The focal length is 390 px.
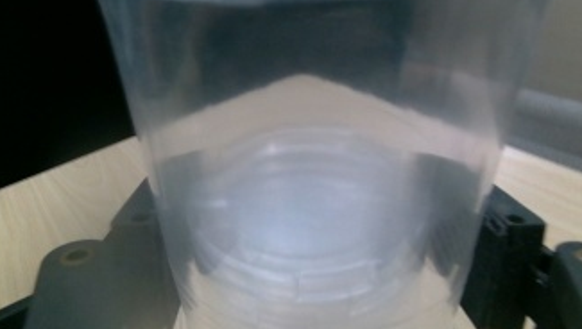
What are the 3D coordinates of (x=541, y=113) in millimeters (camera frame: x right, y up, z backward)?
(973, 199, -1548)

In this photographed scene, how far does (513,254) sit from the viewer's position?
74mm

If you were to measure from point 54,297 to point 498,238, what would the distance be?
0.08 metres

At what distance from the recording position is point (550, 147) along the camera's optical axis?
1557 mm

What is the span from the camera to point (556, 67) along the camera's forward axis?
1.38 m

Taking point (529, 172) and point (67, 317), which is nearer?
point (67, 317)

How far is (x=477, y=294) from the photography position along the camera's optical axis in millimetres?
81

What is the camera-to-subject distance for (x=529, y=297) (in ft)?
0.25

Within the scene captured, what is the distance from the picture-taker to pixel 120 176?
1.343ft

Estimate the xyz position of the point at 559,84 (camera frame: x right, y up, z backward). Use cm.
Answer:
(93.8, 28.0, -139.3)

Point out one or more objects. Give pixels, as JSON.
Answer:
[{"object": "cup", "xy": [316, 176]}]

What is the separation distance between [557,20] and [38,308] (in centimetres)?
165.0

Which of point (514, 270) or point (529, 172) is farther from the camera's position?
point (529, 172)

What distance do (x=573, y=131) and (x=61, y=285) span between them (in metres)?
1.78

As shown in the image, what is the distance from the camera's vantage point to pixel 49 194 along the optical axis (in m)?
0.39

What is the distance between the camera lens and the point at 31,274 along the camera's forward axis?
30.4 cm

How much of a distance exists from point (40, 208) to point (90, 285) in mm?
385

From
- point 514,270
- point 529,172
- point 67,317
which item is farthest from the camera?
point 529,172
